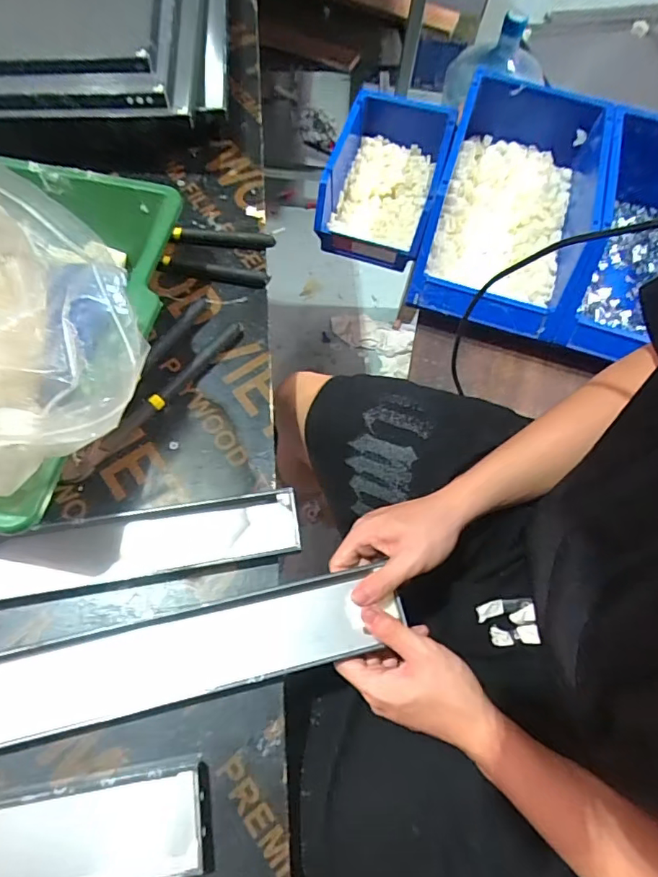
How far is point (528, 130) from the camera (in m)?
0.65
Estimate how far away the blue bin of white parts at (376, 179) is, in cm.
74.2
